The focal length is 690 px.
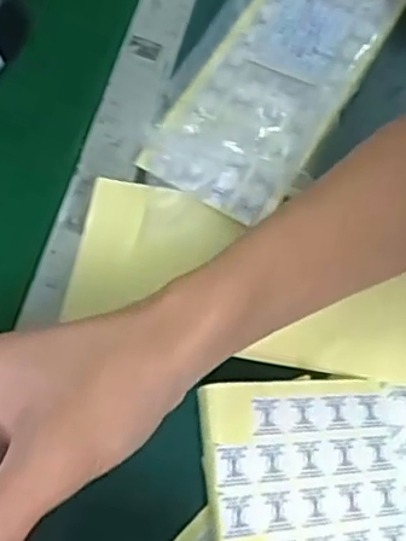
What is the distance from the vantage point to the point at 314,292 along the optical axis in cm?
29.9

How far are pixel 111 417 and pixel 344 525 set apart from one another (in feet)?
0.541

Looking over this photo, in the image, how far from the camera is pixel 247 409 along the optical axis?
351mm

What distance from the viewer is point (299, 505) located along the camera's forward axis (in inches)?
13.69

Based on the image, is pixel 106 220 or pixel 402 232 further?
pixel 106 220

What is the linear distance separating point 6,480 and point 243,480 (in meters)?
0.142

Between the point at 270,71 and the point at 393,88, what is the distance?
84mm

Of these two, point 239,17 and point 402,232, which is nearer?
point 402,232

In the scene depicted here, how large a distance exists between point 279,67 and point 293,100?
0.027 metres

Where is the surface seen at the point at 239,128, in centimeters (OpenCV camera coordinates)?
(2.4, -9.1, 43.1)

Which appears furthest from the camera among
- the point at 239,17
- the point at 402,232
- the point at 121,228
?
the point at 239,17

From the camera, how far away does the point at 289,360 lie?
39.6cm

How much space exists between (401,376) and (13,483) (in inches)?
10.17

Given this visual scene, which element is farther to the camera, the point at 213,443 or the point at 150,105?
the point at 150,105

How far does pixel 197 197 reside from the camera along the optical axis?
1.408ft

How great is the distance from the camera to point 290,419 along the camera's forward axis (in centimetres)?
35.9

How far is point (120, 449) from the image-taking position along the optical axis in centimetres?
24.5

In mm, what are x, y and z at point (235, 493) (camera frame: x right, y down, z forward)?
(15, 101, 336)

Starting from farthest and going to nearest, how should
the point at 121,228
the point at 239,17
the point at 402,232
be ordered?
the point at 239,17, the point at 121,228, the point at 402,232

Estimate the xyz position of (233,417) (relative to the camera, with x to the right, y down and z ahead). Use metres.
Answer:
(0.015, 0.070, 0.348)

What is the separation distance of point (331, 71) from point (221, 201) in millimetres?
116

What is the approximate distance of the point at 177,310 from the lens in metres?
0.265

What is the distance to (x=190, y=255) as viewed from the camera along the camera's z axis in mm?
417
